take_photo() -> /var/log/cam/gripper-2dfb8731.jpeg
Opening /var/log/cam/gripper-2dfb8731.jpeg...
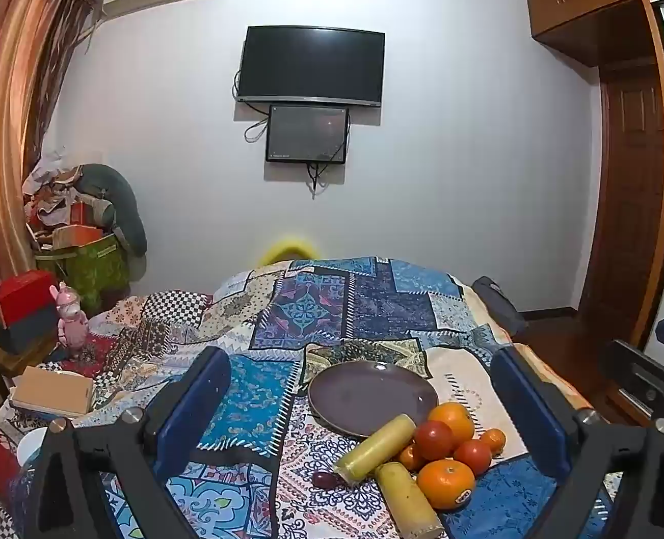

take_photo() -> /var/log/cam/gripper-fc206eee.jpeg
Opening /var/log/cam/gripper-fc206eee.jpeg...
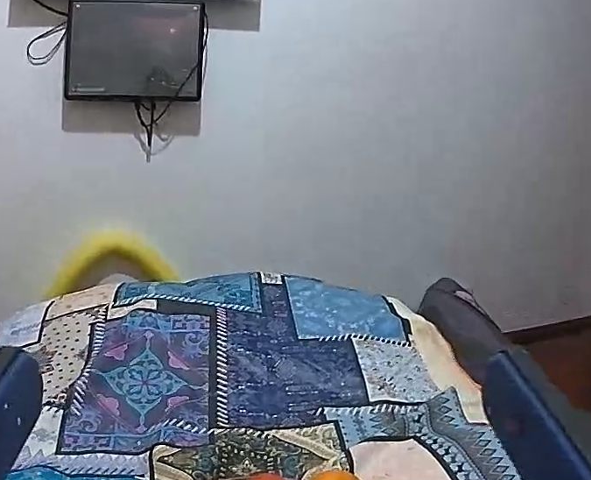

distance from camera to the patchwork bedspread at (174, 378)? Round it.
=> About 0.74 m.
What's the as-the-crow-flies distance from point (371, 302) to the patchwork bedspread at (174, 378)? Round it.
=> The distance is about 0.40 m.
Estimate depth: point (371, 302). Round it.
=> 0.98 m from the camera.
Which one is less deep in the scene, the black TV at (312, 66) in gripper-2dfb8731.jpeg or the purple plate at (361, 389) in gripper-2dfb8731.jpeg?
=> I'd say the purple plate.
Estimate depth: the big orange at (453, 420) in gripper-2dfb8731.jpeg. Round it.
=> About 0.33 m from the camera.
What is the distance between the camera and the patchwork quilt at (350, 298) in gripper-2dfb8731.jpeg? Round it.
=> Approximately 0.78 m.
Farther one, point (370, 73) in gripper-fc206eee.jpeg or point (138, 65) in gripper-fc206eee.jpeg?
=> Probably point (370, 73) in gripper-fc206eee.jpeg.
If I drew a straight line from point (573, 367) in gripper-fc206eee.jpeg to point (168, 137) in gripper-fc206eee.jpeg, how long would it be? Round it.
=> About 1.81 m.
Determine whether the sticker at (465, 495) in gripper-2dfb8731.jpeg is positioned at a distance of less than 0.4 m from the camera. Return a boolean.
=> True
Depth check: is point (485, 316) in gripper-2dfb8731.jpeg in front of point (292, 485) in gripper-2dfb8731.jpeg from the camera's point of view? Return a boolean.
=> False
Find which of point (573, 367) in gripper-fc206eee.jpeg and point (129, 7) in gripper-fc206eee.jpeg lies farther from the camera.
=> It's point (573, 367) in gripper-fc206eee.jpeg.
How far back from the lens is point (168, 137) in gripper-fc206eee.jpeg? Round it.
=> It's about 1.55 m away.
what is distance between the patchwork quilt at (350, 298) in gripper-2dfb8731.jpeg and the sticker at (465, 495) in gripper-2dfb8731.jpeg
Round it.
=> My estimate is 0.58 m.
